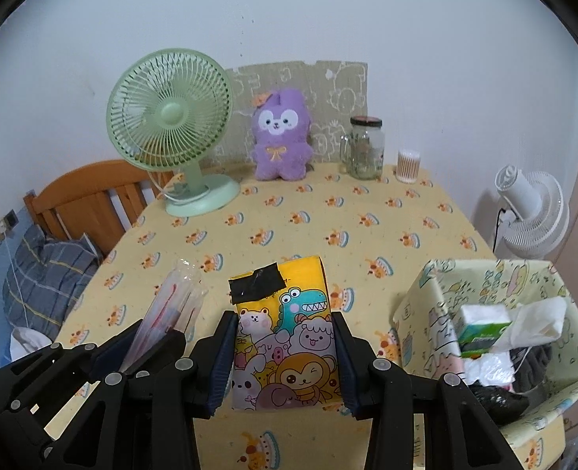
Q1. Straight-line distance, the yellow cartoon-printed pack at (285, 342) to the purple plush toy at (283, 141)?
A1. A straight line from the yellow cartoon-printed pack at (285, 342) to the purple plush toy at (283, 141) would be 47 centimetres long.

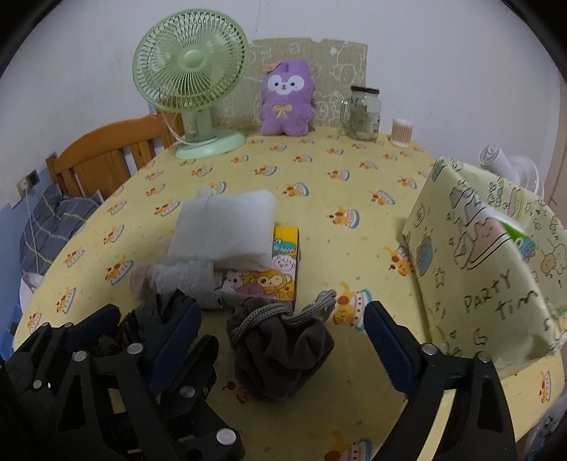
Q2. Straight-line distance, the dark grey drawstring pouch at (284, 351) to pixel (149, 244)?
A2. A straight line from the dark grey drawstring pouch at (284, 351) to pixel (149, 244) would be 20 centimetres long.

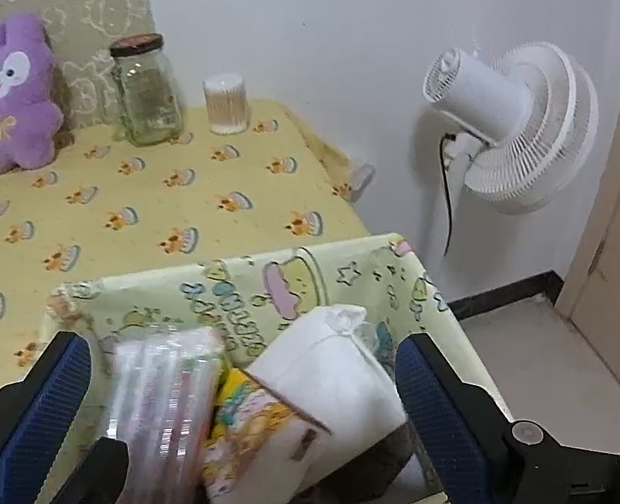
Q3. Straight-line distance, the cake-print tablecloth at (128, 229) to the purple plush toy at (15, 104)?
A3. A straight line from the cake-print tablecloth at (128, 229) to the purple plush toy at (15, 104) would be 27 centimetres long.

